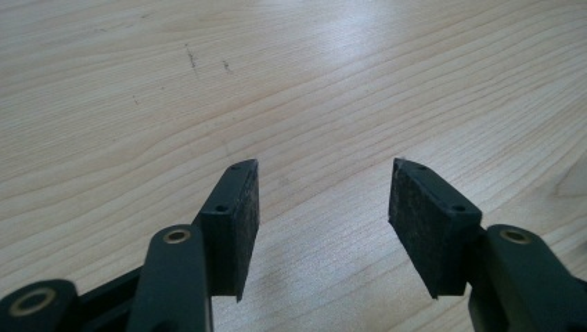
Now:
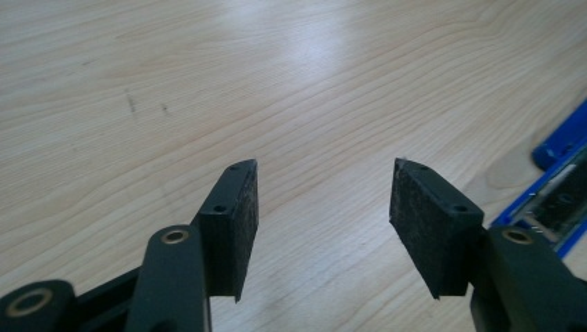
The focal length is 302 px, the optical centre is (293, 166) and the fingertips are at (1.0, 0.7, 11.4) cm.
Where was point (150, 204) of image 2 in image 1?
[213, 162]
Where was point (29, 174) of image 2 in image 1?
[93, 123]
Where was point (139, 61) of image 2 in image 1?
[198, 16]
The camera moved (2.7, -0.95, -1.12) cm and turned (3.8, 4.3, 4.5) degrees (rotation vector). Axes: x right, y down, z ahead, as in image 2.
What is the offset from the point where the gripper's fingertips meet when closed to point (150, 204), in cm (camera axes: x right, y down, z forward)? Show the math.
Same point in image 1: (213, 162)
Lens distortion: small
Without the rotation = (213, 162) rotated by (-3.8, -4.3, -4.5) degrees = (189, 190)
Disparity in x = 189 − 150 = 39 px
Pixels from centre = 189 − 293 = -104 px
Depth = (focal length × move right − pixels from centre × move ahead) ÷ disparity = (302 × 2.7 − (-104) × (-1.12)) ÷ 39 = (815.4 − 116.48) ÷ 39 = 698.92 ÷ 39 = 17.9 cm
Right of the camera = (x − centre x) × depth ÷ focal length = (150 − 293) × 17.9 ÷ 302 = -8.5 cm
Down from the camera = (y − centre y) × depth ÷ focal length = (204 − 166) × 17.9 ÷ 302 = 2.3 cm
Offset = (right, down, depth) − fingertips = (-8.5, 2.3, 17.9) − (1.0, 0.7, 11.4) = (-9.5, 1.6, 6.5) cm
Between the fingers? no
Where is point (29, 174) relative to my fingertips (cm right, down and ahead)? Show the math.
Same point in image 1: (93, 123)
Lens distortion: small
Without the rotation = (93, 123) rotated by (-3.8, -4.3, -4.5) degrees = (58, 159)
Disparity in x = 58 − 29 = 29 px
Pixels from centre = 58 − 293 = -235 px
Depth = (focal length × move right − pixels from centre × move ahead) ÷ disparity = (302 × 2.7 − (-235) × (-1.12)) ÷ 29 = (815.4 − 263.2) ÷ 29 = 552.2 ÷ 29 = 19.0 cm
Right of the camera ≈ -16.8 cm
Down from the camera ≈ 0.6 cm
Offset = (right, down, depth) − fingertips = (-16.8, 0.6, 19.0) − (1.0, 0.7, 11.4) = (-17.8, -0.1, 7.6) cm
Between the fingers? no
